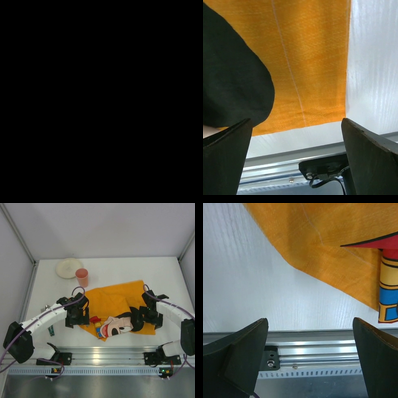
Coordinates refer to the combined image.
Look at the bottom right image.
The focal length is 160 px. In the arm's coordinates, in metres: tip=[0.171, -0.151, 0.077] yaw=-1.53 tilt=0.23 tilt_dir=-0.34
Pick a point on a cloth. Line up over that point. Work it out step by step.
Cloth: pixel (339, 251)
Going straight down, the gripper lands at: (305, 285)
Offset right in the picture: about 0.037 m
Offset up in the picture: about 0.045 m
Picture right, in the arm's axes = (cos(yaw), sin(yaw)) = (cos(-1.53), sin(-1.53)) = (0.041, -0.999)
Picture up, in the arm's axes = (-sin(yaw), cos(yaw)) = (0.999, 0.041)
Move = offset right * picture right + offset up * picture up = 0.037 * (0.041, -0.999) + 0.045 * (0.999, 0.041) = (0.046, -0.035) m
New position = tip + move = (0.171, -0.151) + (0.046, -0.035) = (0.217, -0.186) m
Length of the move = sqrt(0.046^2 + (-0.035)^2) = 0.058 m
Lined up already (within 0.02 m)? 0.058 >= 0.02, so no
